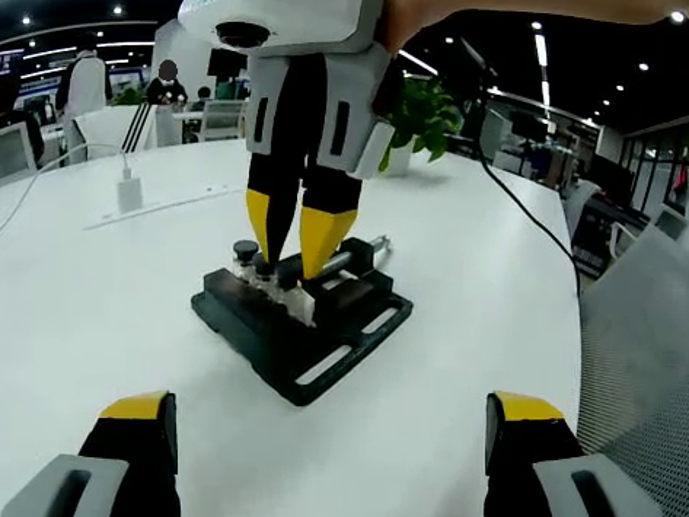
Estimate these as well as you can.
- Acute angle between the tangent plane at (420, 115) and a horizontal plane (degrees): 89°
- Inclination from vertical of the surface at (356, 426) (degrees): 90°
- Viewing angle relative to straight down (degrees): 62°
